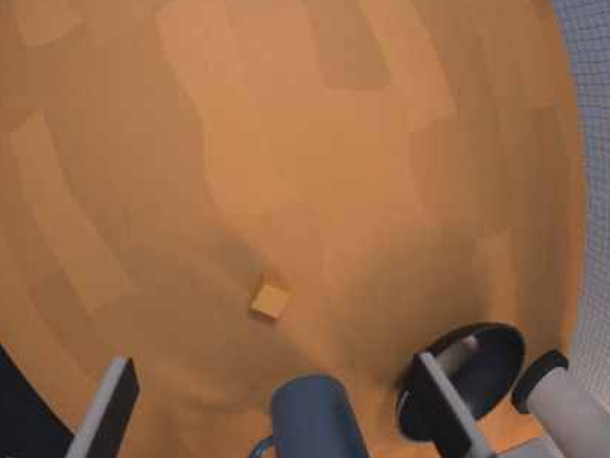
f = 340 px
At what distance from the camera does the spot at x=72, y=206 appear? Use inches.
7.2in.
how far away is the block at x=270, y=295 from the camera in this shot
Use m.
0.205m.
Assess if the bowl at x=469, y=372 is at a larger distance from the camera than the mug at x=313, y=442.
Yep.
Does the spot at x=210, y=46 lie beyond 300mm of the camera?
Nope.
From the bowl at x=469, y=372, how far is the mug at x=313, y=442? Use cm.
18.5cm.
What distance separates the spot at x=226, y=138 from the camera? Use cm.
19.1cm.
